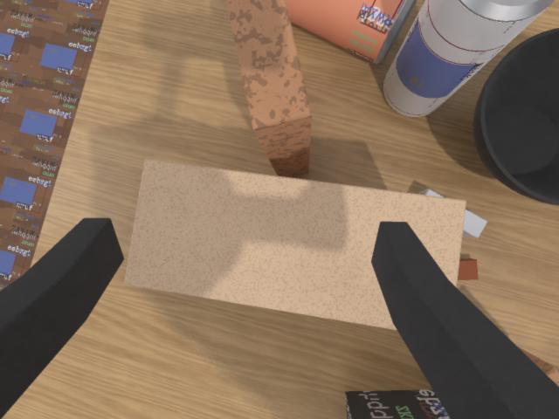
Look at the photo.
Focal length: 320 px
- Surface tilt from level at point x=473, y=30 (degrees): 90
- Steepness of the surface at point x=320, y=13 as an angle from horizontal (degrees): 66
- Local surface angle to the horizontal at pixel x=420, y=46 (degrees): 90
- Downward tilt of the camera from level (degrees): 84
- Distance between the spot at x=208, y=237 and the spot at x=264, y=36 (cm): 10
